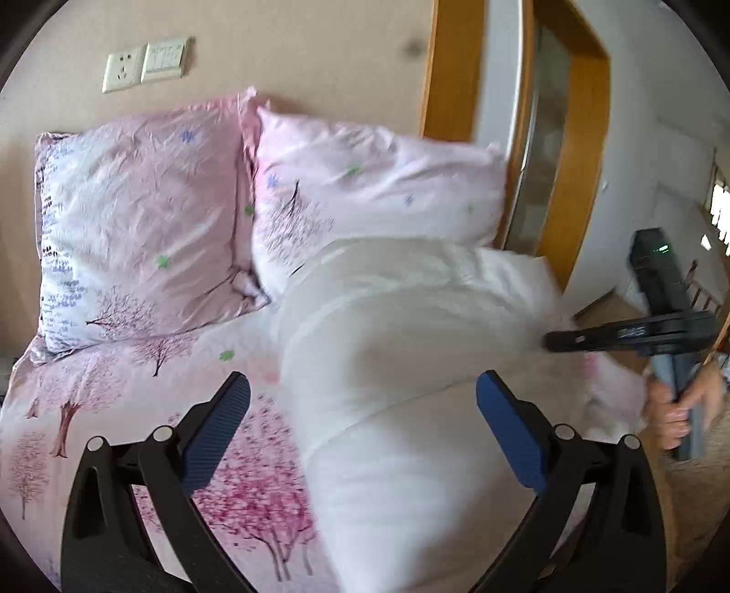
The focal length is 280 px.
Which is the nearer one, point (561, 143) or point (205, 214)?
point (205, 214)

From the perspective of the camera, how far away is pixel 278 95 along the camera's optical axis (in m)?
0.410

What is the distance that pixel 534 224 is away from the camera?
1.479m

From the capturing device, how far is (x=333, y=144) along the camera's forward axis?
0.394 metres

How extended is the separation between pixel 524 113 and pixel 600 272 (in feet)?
6.266

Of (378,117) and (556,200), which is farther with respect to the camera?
(556,200)

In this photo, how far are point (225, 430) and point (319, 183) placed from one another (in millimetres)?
421

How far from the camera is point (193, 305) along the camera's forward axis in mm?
389

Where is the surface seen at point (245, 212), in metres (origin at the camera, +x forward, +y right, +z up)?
(0.447, -0.209, 0.153)

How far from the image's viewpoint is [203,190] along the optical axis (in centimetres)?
37.4

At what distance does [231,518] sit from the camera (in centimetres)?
18.4

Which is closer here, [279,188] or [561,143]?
[279,188]

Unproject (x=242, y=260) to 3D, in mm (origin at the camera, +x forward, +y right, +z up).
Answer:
(464, -217, 68)

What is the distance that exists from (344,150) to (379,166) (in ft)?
0.224

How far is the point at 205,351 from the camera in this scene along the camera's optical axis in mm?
372

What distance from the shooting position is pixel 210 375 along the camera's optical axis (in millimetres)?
337

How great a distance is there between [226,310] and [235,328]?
1.49 inches
